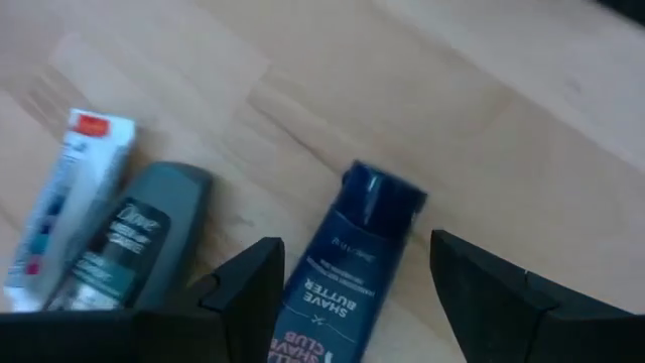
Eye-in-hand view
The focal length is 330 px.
What planar move lines the claw up with the dark blue mini shave-butter bottle located at (339, 281), no forward motion?
Answer: 0.5 centimeters left / 1.3 centimeters down
Range to the dark blue mini shave-butter bottle located at (339, 281)?
(1) 10.9 centimeters (2) 6.9 centimeters (3) 27.9 centimeters (4) 17.5 centimeters
Answer: 1
